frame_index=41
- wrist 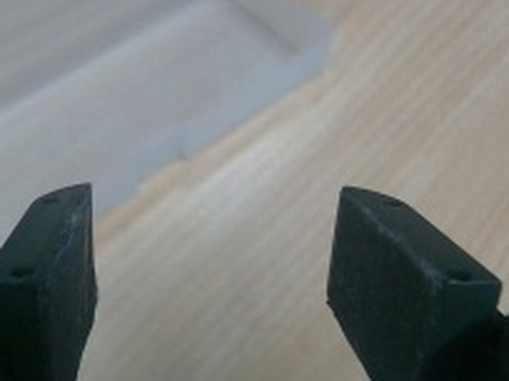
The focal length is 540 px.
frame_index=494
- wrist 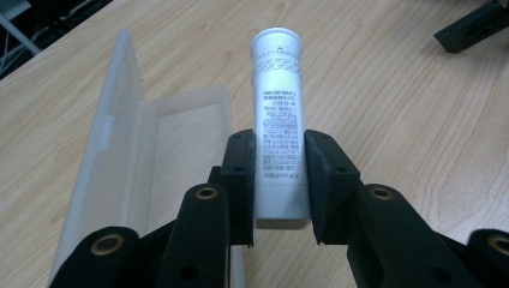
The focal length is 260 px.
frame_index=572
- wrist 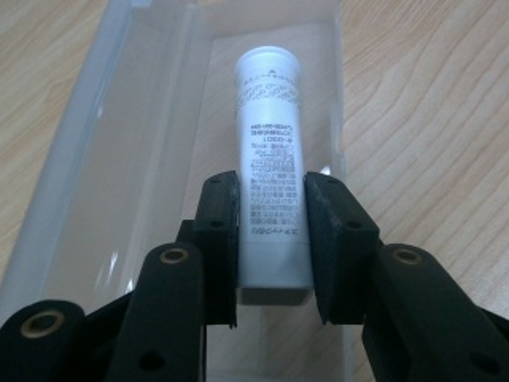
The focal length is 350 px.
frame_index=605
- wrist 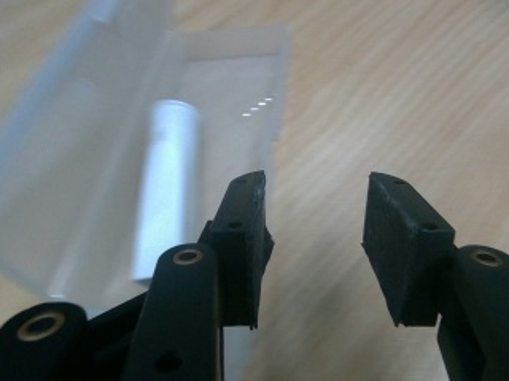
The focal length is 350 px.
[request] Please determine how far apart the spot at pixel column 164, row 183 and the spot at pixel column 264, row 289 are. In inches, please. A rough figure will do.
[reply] approximately 3 inches
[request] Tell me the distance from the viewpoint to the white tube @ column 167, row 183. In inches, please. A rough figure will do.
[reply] approximately 7 inches
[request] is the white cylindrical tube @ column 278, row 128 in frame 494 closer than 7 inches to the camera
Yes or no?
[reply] yes
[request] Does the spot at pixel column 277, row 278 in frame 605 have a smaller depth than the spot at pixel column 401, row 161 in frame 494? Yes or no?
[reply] yes
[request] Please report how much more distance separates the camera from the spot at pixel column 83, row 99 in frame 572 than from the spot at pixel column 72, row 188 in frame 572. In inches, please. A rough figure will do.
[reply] approximately 1 inch
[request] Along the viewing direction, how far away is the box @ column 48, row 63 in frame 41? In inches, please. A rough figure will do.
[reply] approximately 9 inches
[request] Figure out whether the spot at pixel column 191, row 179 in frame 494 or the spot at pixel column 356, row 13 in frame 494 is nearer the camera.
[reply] the spot at pixel column 191, row 179 in frame 494
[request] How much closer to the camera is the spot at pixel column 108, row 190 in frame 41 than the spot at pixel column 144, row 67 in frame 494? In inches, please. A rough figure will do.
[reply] 4 inches
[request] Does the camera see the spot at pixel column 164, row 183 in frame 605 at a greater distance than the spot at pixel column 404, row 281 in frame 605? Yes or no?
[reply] yes
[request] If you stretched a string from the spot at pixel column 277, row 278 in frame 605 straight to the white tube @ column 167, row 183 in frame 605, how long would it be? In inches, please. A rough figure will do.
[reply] approximately 3 inches
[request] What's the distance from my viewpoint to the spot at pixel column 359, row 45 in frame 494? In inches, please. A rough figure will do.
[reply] approximately 9 inches
